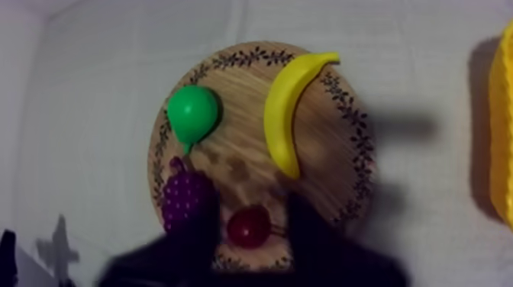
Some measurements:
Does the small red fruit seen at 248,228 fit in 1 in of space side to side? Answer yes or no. no
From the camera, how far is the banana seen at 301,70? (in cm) 31.3 cm
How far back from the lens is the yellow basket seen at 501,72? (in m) 0.191 m
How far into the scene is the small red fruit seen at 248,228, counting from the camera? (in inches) 12.2 in
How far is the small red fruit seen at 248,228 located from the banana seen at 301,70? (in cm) 18.0 cm
